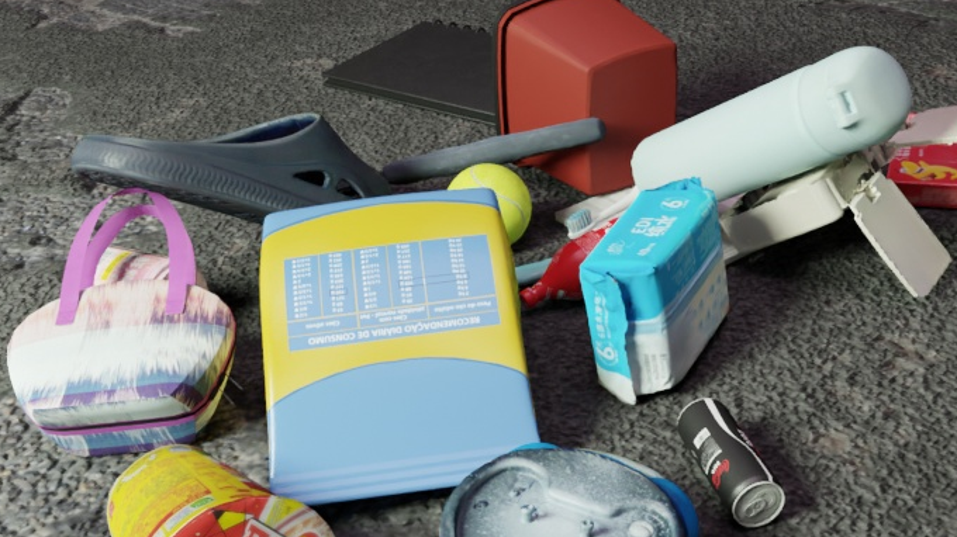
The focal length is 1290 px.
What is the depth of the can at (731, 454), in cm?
71.1
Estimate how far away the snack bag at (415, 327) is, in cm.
77.9
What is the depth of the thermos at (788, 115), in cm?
89.2
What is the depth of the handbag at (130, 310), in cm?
80.5
